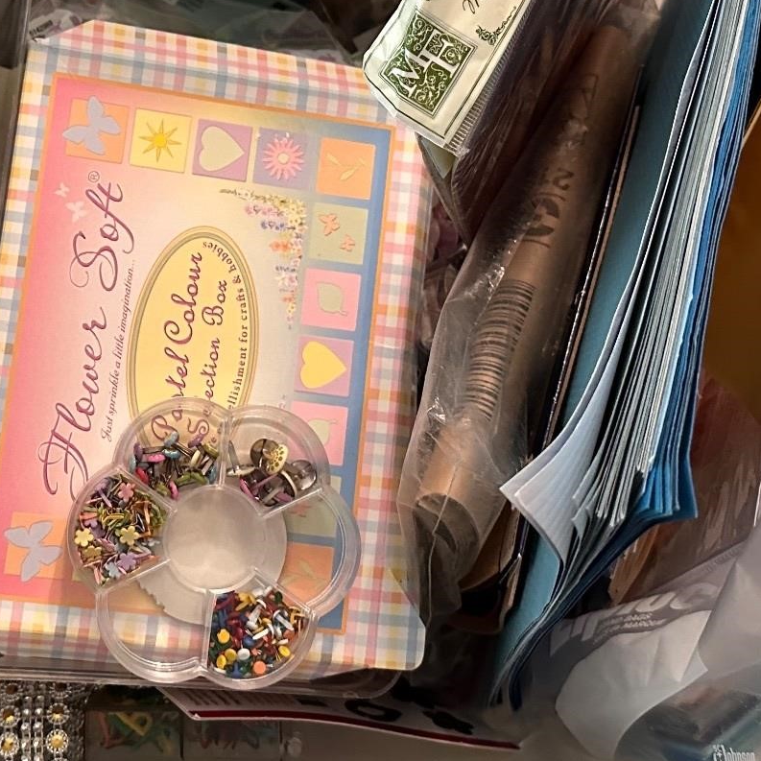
measured depth of the flower-shaped plastic container: 46.4 centimetres
the flower-shaped plastic container @ column 215, row 544 → the stack of cardstock @ column 673, row 204 length: 18.2 centimetres
camera depth of the stack of cardstock @ column 673, row 204: 36.0 centimetres
the surface at column 69, row 237 depth from viewpoint: 47.3 centimetres
the surface at column 33, row 522 z-depth: 45.6 centimetres
depth at the surface at column 725, row 710: 42.1 centimetres
the surface at column 95, row 274 z distance from camera: 47.2 centimetres
